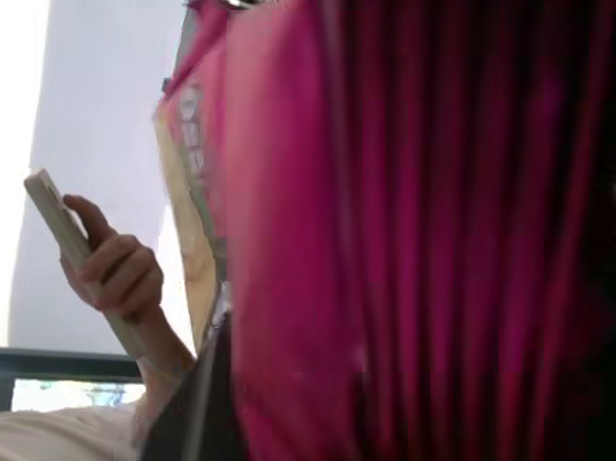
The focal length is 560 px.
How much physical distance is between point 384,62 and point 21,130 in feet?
3.252

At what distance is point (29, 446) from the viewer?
592 millimetres

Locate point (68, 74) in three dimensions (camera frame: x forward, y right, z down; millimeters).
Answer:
(892, -389, -255)

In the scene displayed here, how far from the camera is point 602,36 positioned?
0.054 metres

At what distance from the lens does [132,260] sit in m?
0.474

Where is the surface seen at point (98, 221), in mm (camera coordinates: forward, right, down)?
(473, -182, -8)

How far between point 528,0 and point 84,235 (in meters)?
0.453

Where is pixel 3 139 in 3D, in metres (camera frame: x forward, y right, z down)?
(0.907, -0.511, -0.155)

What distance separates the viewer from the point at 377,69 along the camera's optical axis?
5.8 centimetres

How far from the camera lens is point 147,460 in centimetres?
6.2

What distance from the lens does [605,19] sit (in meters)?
0.053

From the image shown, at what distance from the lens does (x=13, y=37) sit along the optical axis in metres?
0.846

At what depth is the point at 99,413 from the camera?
0.656 metres

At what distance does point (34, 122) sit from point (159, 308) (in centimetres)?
55.8

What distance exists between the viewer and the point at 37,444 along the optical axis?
23.33 inches
